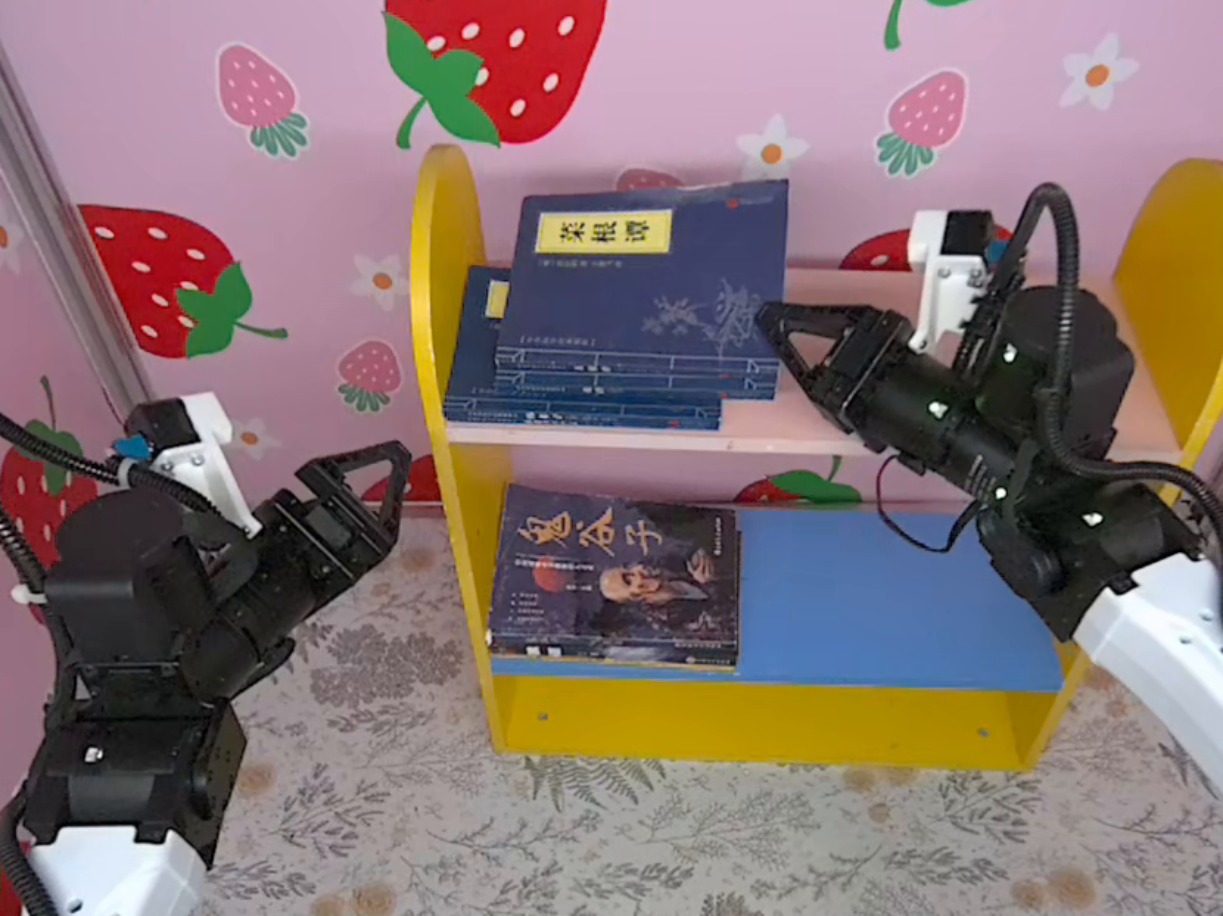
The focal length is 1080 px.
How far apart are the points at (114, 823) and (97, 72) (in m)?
0.725
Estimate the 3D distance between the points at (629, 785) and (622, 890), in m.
0.107
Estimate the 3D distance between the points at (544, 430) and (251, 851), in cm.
51.2
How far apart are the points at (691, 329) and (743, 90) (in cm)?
35.1
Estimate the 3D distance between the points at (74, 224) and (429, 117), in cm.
35.0
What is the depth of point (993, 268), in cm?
64.0
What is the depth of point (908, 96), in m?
0.925
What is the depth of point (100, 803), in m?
0.491
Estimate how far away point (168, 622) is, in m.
0.515
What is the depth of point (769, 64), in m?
0.911
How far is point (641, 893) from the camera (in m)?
0.944
